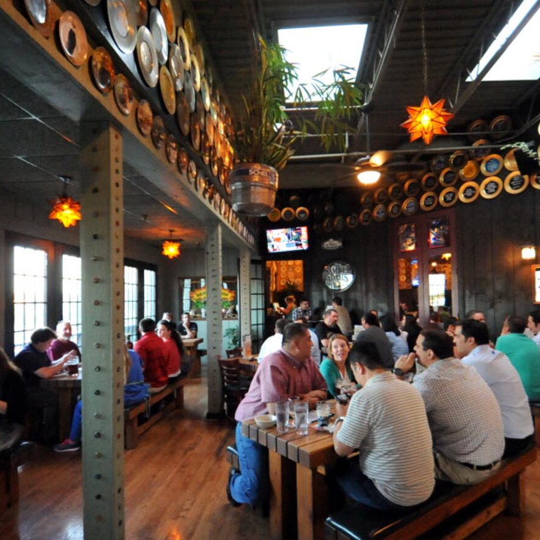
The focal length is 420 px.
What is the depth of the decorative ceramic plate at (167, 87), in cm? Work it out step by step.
Edges: (163, 66), (172, 115)
True span ≈ 38.9 cm
Span in the image = √((172 − 163)² + (115 − 66)²) = 50 px
Distance from the camera = focal length × true span ÷ span in the image = 420 × 38.9 ÷ 50 = 326.8 cm
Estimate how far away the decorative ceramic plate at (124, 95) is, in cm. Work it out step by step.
Edges: (119, 73), (127, 116)
True span ≈ 26.7 cm
Span in the image = √((127 − 119)² + (116 − 73)²) = 44 px
Distance from the camera = focal length × true span ÷ span in the image = 420 × 26.7 ÷ 44 = 254.9 cm
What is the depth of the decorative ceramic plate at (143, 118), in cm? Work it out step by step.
Edges: (144, 99), (144, 136)
True span ≈ 25.7 cm
Span in the image = 136 − 99 = 37 px
Distance from the camera = focal length × true span ÷ span in the image = 420 × 25.7 ÷ 37 = 291.7 cm
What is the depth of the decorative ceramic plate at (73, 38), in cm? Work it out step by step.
Edges: (66, 10), (79, 67)
True span ≈ 28.4 cm
Span in the image = √((79 − 66)² + (67 − 10)²) = 58 px
Distance from the camera = focal length × true span ÷ span in the image = 420 × 28.4 ÷ 58 = 205.7 cm
